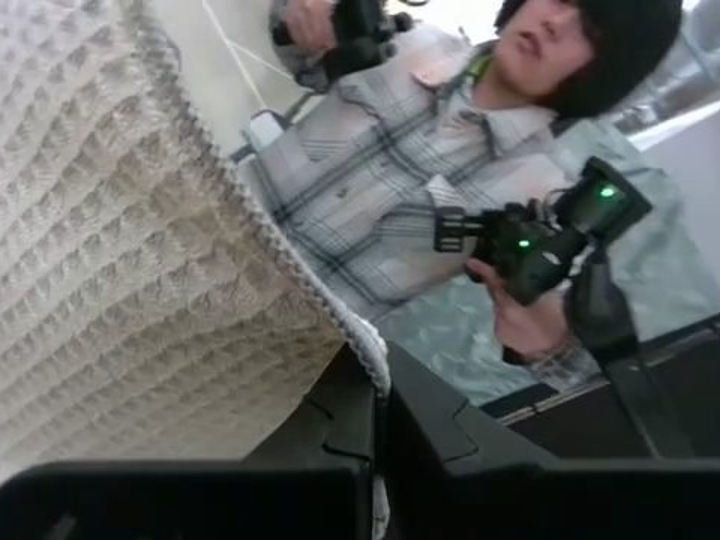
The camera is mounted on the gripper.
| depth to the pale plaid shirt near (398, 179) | 742 mm |
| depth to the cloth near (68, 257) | 110 mm |
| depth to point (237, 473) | 35 mm |
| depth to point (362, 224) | 751 mm |
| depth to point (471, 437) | 65 mm |
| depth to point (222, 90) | 3171 mm |
